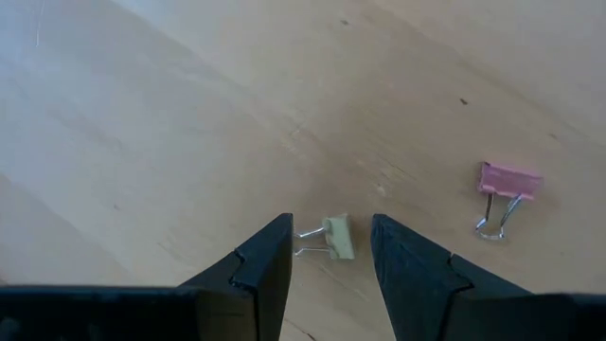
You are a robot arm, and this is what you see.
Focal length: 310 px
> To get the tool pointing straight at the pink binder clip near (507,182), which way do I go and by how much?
right 5.4 centimeters, up 2.0 centimeters
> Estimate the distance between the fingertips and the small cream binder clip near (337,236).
0.3 centimeters
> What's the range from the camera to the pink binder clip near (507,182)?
9.6 centimeters
